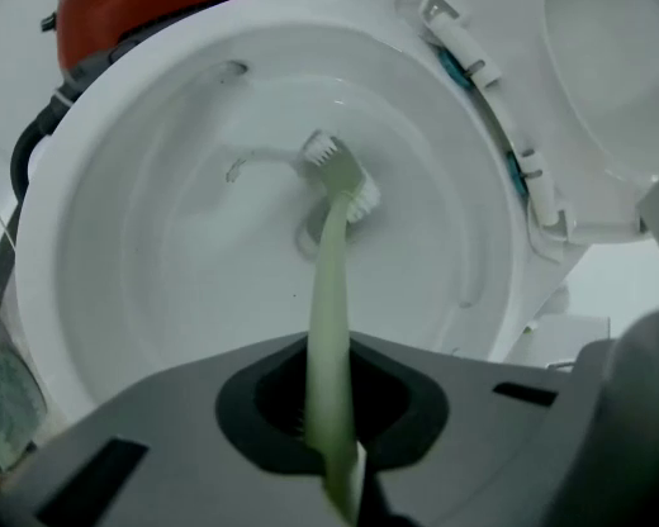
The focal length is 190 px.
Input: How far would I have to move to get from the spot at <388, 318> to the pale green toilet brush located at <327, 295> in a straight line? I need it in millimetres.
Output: 149 millimeters
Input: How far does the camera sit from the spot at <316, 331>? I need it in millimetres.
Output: 93 millimeters
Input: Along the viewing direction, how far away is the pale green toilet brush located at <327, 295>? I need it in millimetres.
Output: 102 millimeters
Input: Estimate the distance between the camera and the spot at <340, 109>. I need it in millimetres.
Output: 163 millimeters
